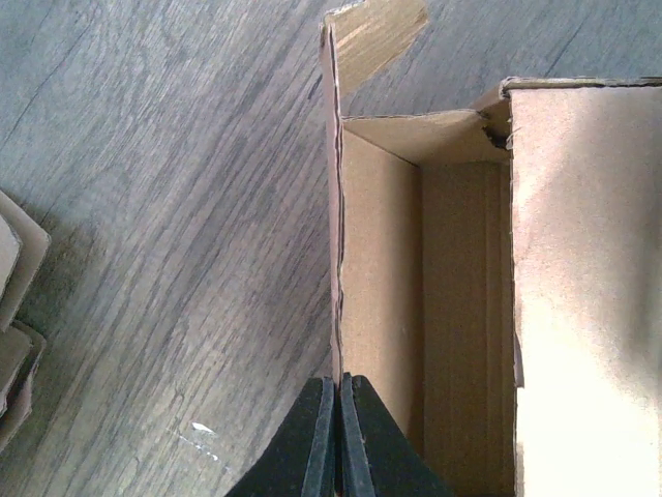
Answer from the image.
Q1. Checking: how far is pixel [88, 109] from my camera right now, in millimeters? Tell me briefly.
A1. Looking through the camera, pixel [88, 109] is about 228 millimeters away.

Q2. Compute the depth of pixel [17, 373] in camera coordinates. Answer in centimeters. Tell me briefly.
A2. Measured from the camera, pixel [17, 373] is 19.7 centimeters away.

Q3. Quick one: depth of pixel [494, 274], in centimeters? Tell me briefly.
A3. The camera is separated from pixel [494, 274] by 19.1 centimeters.

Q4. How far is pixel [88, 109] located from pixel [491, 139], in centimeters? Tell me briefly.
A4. Pixel [88, 109] and pixel [491, 139] sit about 21.7 centimeters from each other.

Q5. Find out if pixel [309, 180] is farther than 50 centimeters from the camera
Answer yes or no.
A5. No.

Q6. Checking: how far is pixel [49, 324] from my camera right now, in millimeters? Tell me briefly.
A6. Measured from the camera, pixel [49, 324] is 229 millimeters away.

